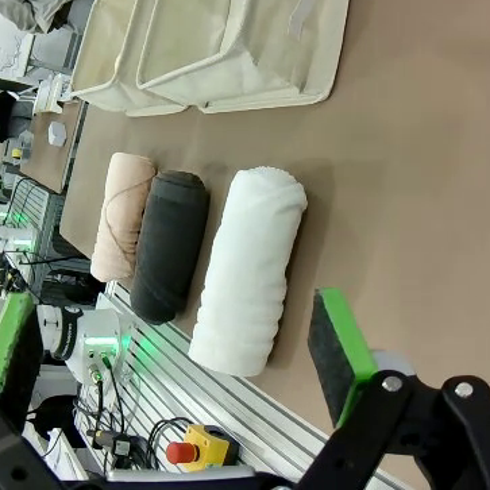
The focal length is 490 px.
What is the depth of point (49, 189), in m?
2.167
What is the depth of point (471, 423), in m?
0.076
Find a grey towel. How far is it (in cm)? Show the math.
Location: (168, 243)
Edges: (154, 324), (184, 172)
Apparent size = sqrt((184 - 154)**2 + (324 - 172)**2) = 155 px
True size ~ 21.1 cm
Distance from the camera = focal length * true size / apparent size = 490 * 21.1 / 155 = 66.7 cm
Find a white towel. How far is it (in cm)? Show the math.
Location: (247, 266)
Edges: (225, 374), (272, 167)
Apparent size = sqrt((272 - 225)**2 + (374 - 167)**2) = 212 px
True size ~ 21.4 cm
Distance from the camera = focal length * true size / apparent size = 490 * 21.4 / 212 = 49.5 cm
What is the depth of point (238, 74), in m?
0.506
